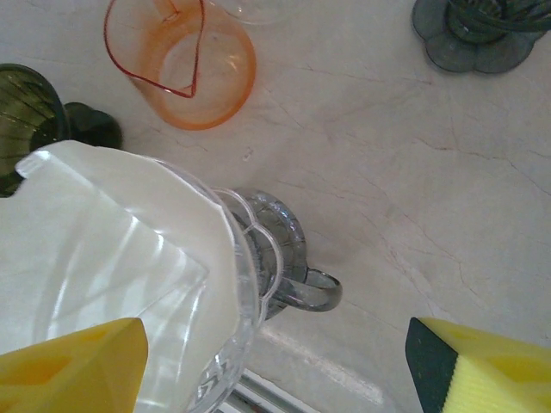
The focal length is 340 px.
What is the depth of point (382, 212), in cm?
27.2
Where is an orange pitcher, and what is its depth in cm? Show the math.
Pixel: (185, 64)
Edge pixels: (115, 65), (256, 65)
Span in the image = 256 - 115 = 141 px
Actual span ~ 13.4 cm
Distance = focal length * actual span / span in the image = 340 * 13.4 / 141 = 32.3 cm
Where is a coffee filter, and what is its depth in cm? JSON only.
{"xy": [95, 250], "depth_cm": 13.8}
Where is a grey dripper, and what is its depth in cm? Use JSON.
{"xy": [474, 33], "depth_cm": 24.9}
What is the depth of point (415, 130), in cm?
27.0
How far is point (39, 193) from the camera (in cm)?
12.3
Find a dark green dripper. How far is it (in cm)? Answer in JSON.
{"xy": [21, 111], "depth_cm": 28.5}
